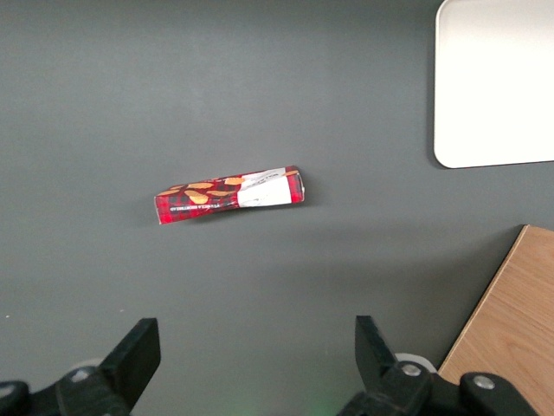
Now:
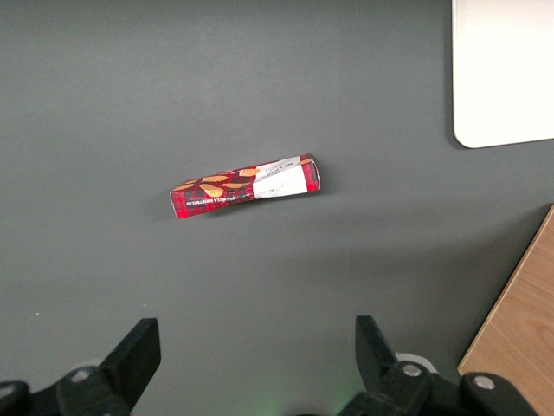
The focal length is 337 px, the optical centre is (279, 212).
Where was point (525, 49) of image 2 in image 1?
[500, 78]
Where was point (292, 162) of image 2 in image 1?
[277, 173]
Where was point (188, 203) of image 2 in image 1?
[172, 208]
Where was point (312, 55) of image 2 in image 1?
[301, 70]
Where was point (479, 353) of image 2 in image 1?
[453, 367]
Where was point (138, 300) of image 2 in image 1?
[116, 305]
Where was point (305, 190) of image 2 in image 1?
[289, 201]
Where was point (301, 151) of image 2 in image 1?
[287, 162]
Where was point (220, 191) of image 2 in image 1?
[205, 198]
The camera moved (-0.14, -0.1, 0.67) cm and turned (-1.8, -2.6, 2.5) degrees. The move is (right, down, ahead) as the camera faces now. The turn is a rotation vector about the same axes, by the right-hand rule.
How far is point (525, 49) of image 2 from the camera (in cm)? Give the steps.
Match in image 1: (500, 78)
Lens distortion: small
With the camera's turn undone = (500, 78) rotated by (1.8, 2.6, -2.5) degrees = (519, 51)
Shift in x = 519 - 525 = -6 px, too small to triangulate
Depth ~ 50.9 cm
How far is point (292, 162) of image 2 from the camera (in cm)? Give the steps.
Match in image 1: (277, 173)
Lens distortion: small
With the camera's turn undone = (277, 173) rotated by (1.8, 2.6, -2.5) degrees = (290, 162)
Shift in x = 290 - 292 = -2 px, too small to triangulate
Depth ~ 50.1 cm
